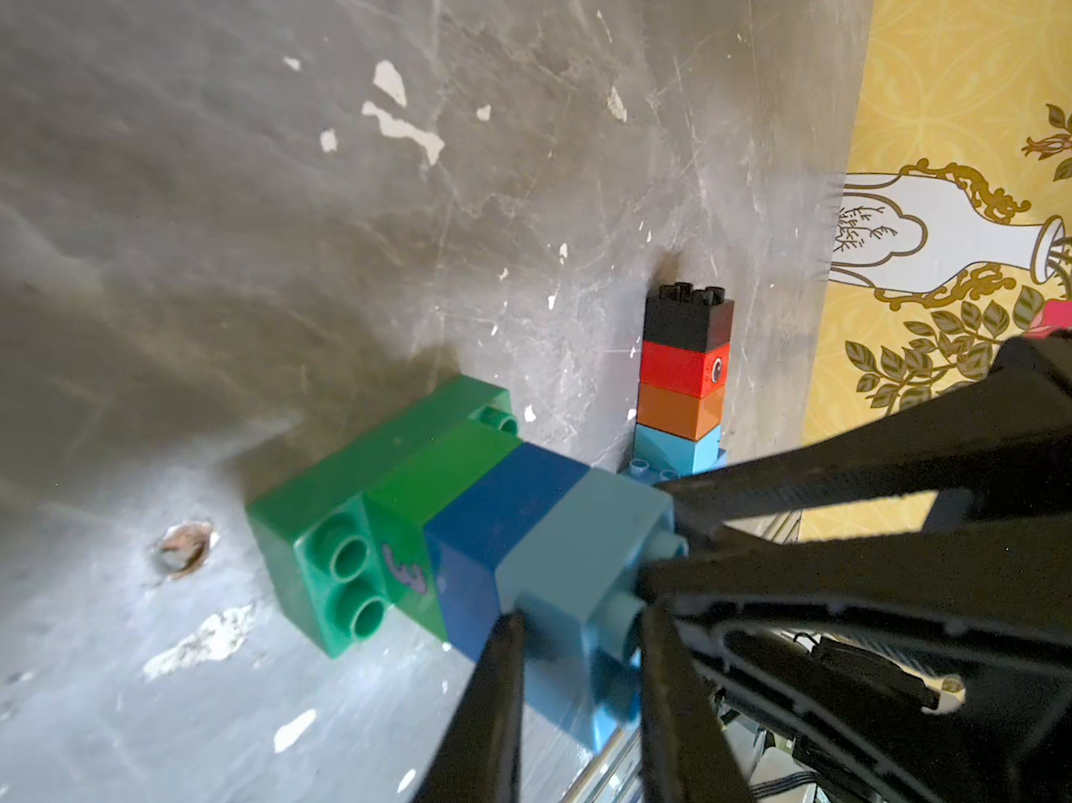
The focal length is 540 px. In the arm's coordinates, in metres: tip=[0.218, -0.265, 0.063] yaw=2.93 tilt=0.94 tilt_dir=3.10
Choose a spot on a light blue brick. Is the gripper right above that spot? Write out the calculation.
Light blue brick: at (576, 537)
Where the gripper would land: (568, 640)
Offset right in the image ≈ 0.008 m
Offset up in the image ≈ 0.013 m
Image right, in the arm's axes = (cos(yaw), sin(yaw)) = (cos(2.93), sin(2.93)) = (-0.978, 0.210)
Image up, in the arm's axes = (-sin(yaw), cos(yaw)) = (-0.210, -0.978)
Move = offset right × image right + offset up × image up = 0.008 × (-0.978, 0.210) + 0.013 × (-0.210, -0.978) = (-0.011, -0.011) m
New position = tip + move = (0.218, -0.265) + (-0.011, -0.011) = (0.207, -0.276) m
Distance to move = √((-0.011)² + (-0.011)²) = 0.016 m
Lined up (within 0.02 m)? 0.016 < 0.02, so yes
